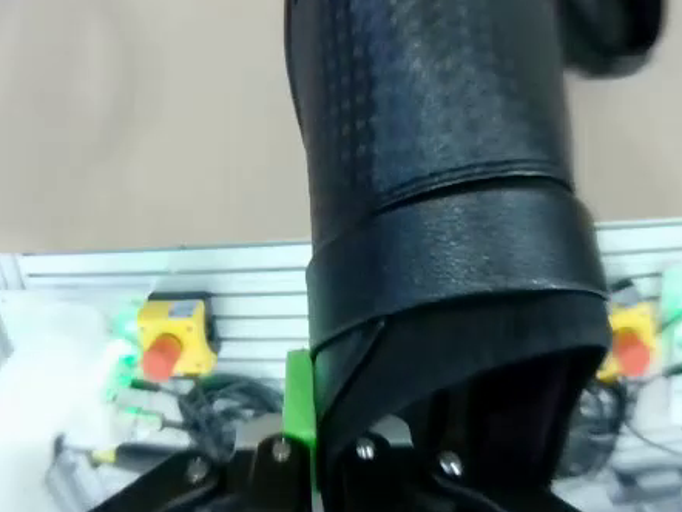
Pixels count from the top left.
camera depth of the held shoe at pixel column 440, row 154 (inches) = 4
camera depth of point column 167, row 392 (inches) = 25
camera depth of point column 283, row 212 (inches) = 17
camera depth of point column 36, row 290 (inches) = 26
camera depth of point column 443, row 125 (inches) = 5
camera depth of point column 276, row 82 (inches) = 15
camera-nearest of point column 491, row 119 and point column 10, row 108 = point column 491, row 119
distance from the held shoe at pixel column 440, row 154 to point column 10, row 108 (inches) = 17
